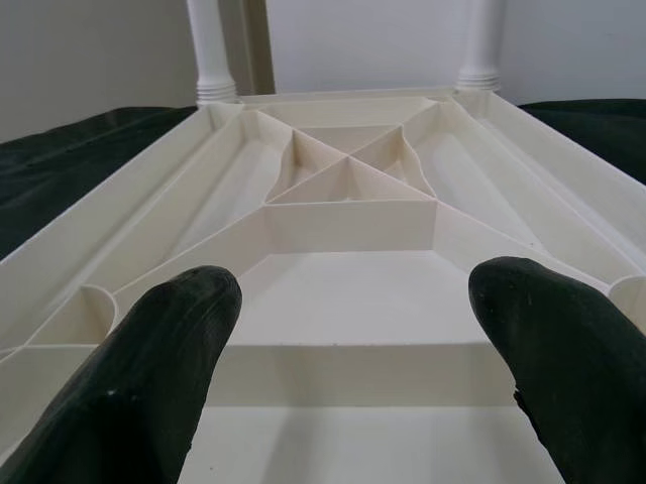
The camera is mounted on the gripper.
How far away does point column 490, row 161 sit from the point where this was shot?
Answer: 29.9 centimetres.
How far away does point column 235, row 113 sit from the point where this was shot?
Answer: 41.7 centimetres.
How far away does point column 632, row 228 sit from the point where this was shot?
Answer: 19.1 centimetres.
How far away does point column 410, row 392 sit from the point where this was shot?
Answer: 13.8 centimetres.
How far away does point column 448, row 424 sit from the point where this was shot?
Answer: 13.5 centimetres.
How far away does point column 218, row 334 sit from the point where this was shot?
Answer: 8.6 centimetres.
